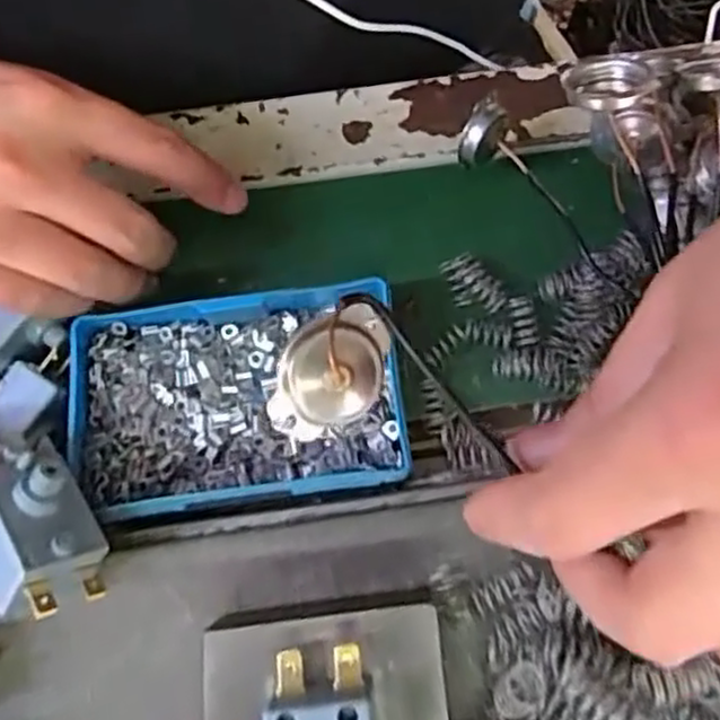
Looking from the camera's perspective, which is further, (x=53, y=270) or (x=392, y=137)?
(x=392, y=137)

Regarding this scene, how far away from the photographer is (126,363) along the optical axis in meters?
0.301

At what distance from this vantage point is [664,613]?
17.3 centimetres

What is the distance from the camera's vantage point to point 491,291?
0.307 metres

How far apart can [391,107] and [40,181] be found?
145 millimetres

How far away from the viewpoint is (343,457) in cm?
29.1

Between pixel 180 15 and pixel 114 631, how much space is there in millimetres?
212

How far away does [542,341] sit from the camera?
29.9 centimetres

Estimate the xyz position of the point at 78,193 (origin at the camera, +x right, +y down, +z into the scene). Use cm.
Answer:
(-9.1, -5.6, 25.3)

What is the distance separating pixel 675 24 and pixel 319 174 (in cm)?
54.4

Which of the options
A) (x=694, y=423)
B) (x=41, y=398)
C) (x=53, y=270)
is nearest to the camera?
(x=694, y=423)

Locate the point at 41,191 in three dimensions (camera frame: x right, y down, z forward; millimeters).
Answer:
(-100, -55, 247)

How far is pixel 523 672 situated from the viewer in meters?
0.249

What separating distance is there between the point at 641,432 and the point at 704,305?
30 mm

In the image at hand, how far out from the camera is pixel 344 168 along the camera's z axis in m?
0.320

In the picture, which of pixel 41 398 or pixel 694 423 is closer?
pixel 694 423

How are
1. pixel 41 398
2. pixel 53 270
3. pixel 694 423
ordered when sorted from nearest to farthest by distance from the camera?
pixel 694 423, pixel 53 270, pixel 41 398

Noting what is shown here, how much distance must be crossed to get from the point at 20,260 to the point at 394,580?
6.10 inches

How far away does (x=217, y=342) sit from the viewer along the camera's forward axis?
0.306 meters

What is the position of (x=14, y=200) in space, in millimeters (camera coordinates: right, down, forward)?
(-107, -51, 244)

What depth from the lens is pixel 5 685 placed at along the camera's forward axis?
0.272m
